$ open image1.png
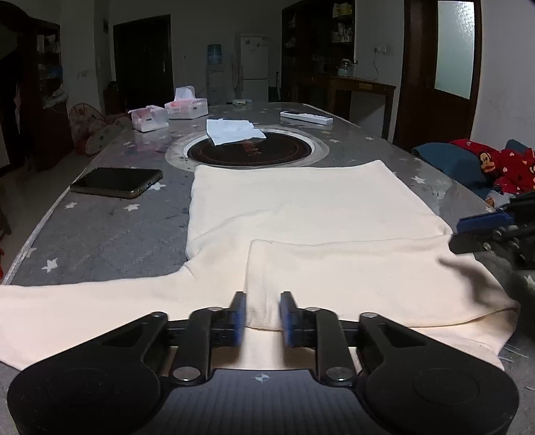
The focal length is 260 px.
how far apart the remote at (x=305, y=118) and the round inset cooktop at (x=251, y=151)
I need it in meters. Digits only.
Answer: 0.302
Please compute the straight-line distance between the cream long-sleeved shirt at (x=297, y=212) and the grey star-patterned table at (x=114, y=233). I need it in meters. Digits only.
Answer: 0.198
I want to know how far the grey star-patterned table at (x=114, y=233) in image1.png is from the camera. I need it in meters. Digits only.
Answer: 0.251
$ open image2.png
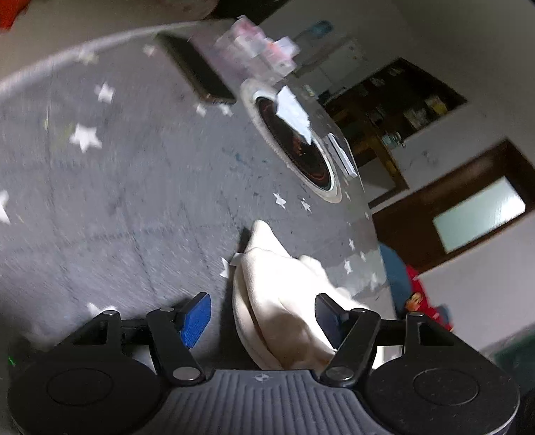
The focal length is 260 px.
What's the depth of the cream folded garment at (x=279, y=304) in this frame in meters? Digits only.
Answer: 0.181
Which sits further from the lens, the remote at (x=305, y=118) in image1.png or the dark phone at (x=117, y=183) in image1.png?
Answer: remote
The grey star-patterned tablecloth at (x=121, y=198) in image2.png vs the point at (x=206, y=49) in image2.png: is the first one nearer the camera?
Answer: yep
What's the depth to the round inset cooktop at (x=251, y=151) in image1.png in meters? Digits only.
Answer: 0.478
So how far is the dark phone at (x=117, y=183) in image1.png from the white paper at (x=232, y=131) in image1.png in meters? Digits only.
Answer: 0.310
